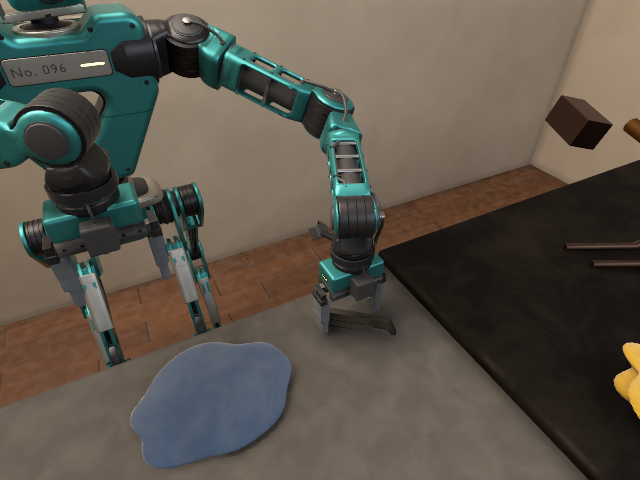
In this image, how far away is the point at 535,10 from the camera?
2010 millimetres

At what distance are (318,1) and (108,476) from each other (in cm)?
155.7

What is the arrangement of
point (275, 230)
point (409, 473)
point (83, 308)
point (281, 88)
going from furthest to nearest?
point (275, 230), point (83, 308), point (281, 88), point (409, 473)

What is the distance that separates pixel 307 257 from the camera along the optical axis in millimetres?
1978

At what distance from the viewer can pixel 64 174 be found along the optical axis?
40.3 centimetres

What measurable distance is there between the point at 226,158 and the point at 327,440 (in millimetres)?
1331

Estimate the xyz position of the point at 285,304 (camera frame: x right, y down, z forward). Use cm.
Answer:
(-6.6, 12.3, 77.5)

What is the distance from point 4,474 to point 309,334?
459mm

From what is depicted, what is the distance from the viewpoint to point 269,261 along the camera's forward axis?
195.3cm

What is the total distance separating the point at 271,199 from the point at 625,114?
1.908 meters

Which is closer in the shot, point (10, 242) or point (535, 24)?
point (10, 242)

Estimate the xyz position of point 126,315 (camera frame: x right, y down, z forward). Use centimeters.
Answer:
(-80.0, 31.2, 168.5)

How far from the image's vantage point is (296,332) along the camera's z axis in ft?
2.370

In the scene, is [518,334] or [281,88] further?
[281,88]

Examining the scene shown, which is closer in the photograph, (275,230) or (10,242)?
(10,242)

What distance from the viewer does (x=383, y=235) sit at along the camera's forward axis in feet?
6.948

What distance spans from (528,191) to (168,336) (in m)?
2.155

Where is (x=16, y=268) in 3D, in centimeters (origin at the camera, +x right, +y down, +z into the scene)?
(-114.3, 10.7, 153.6)

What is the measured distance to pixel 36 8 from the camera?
2.065ft

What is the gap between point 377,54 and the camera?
173.9 centimetres

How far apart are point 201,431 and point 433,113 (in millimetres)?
1914

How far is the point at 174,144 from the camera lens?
5.089 feet

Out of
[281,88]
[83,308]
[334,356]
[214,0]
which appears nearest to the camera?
[334,356]
